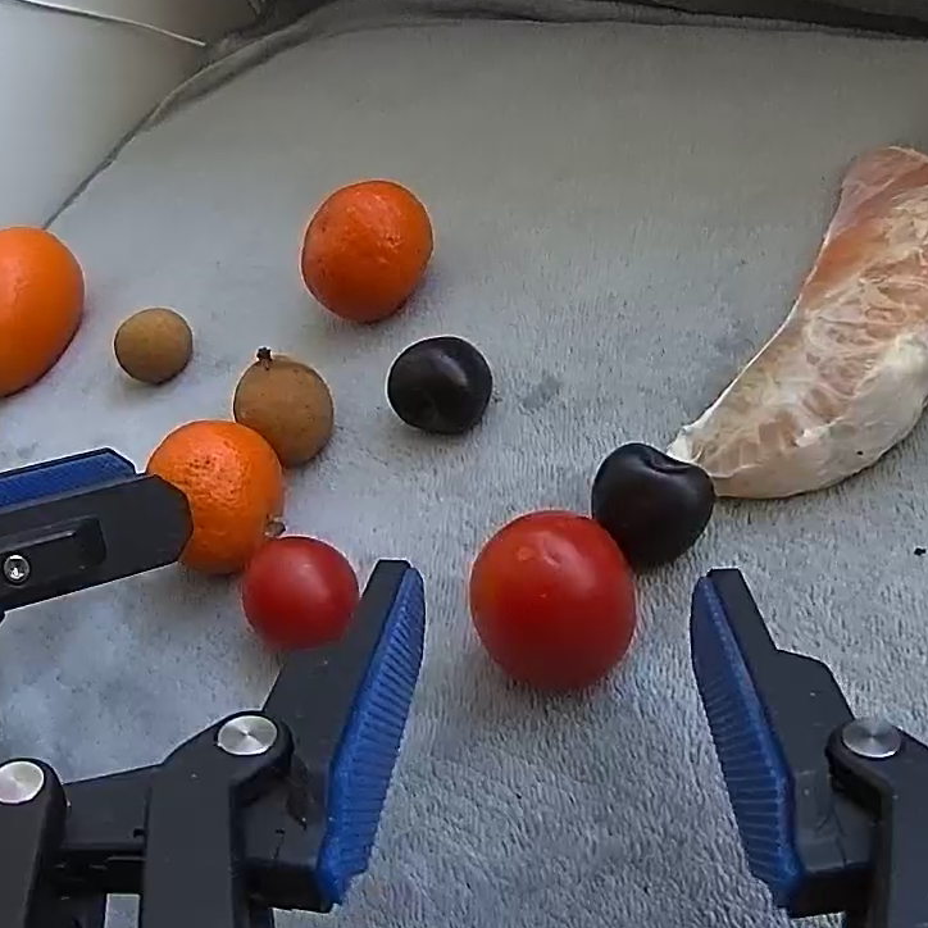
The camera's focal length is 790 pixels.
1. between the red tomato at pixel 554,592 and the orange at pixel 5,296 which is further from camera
That would be the orange.
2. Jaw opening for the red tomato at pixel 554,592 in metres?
Roughly 0.028 meters.
